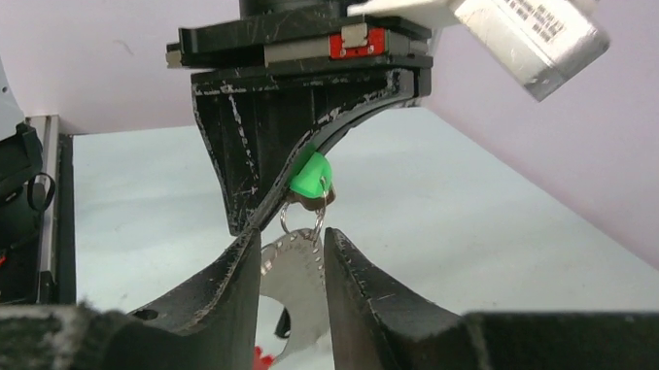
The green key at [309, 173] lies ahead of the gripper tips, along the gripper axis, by 1.8 in.
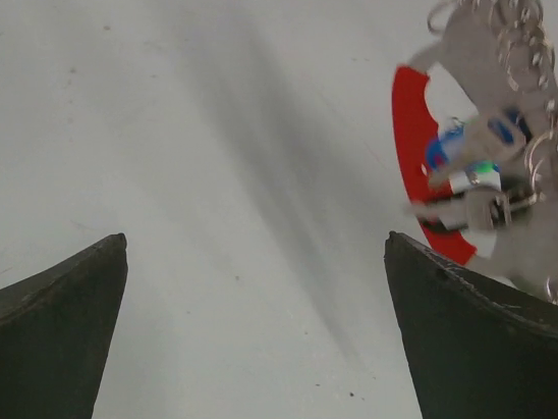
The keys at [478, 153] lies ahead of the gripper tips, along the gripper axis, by 2.6 in.
